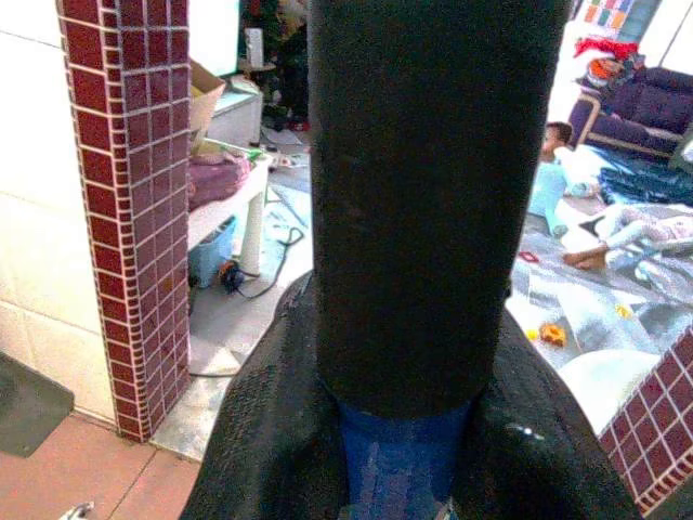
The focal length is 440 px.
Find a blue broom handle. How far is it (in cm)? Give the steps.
Pixel: (402, 465)
Opposite edges: (347, 461), (453, 464)
Span in the image = √((453 − 347)² + (464 − 461)²) = 106 px
True span ≈ 1.6 cm
Distance = focal length × true span ÷ span in the image = 440 × 1.6 ÷ 106 = 6.6 cm
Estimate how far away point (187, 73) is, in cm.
66.3
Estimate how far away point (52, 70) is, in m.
0.548
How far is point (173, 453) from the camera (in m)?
0.913
